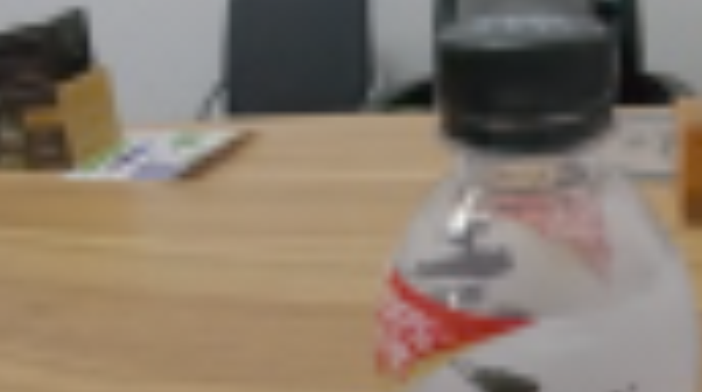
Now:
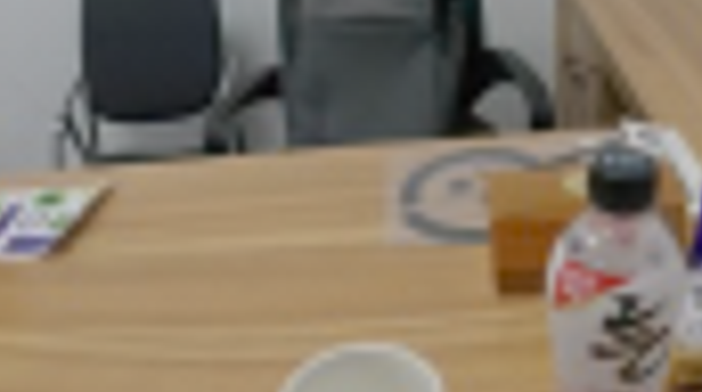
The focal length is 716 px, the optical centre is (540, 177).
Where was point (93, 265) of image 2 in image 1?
[227, 188]
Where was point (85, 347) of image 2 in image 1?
[209, 251]
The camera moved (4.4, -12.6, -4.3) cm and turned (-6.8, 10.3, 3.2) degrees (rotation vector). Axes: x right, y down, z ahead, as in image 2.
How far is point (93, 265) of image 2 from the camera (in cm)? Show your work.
Same point in image 1: (227, 188)
Lens distortion: too large to triangulate
Depth by eye ≈ 59.3 cm
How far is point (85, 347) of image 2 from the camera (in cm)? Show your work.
Same point in image 1: (209, 251)
Lens distortion: too large to triangulate
Depth by eye ≈ 49.2 cm
